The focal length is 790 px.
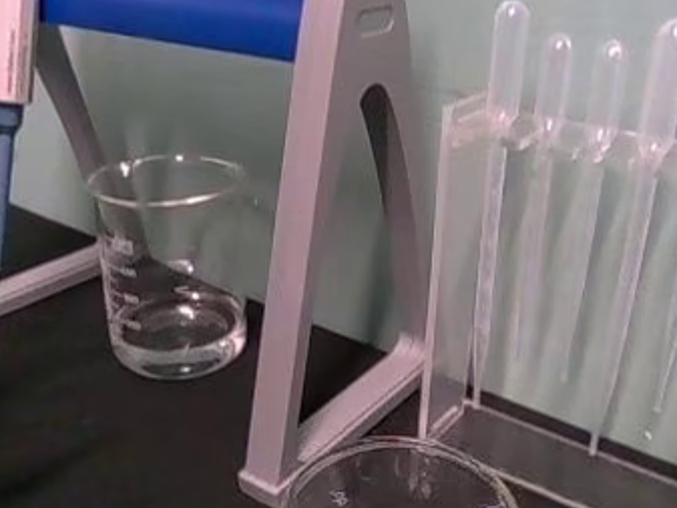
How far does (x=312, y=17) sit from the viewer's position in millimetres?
333

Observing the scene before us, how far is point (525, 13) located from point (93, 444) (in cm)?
30.3

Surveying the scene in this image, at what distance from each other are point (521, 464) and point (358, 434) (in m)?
0.087

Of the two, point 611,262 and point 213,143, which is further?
point 213,143

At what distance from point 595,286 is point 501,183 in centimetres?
8.2

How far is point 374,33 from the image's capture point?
347mm

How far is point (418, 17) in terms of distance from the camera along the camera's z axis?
0.423 metres

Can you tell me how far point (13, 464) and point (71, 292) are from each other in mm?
197

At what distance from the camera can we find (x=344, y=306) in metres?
0.527

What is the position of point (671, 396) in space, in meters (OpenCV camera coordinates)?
(0.172, 0.074, 0.400)

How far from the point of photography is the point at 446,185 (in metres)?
0.360

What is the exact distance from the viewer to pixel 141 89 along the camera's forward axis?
584mm

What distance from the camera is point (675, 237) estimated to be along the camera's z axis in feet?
1.217

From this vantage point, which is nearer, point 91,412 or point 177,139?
point 91,412

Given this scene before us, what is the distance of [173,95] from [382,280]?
203 mm

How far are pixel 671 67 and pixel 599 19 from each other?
0.079m

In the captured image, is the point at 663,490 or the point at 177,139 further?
the point at 177,139

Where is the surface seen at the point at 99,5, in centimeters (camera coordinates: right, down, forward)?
(-12.4, -12.9, 41.8)

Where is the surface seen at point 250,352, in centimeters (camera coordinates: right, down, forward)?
(-5.6, 6.3, 50.5)

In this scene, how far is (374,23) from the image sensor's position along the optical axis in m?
0.345

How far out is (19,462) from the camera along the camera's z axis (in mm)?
405
